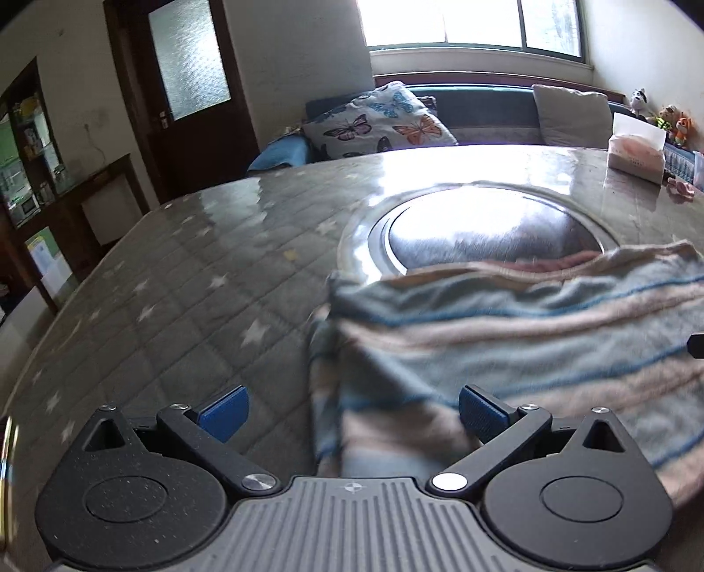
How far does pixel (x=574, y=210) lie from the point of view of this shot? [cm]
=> 31.7 centimeters.
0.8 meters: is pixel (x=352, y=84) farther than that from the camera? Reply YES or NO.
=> YES.
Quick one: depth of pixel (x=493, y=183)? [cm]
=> 39.4 centimeters.
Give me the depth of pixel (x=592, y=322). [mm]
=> 177 millimeters.
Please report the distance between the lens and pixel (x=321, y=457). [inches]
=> 5.9 inches.
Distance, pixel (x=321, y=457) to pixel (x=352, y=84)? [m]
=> 2.004 meters.
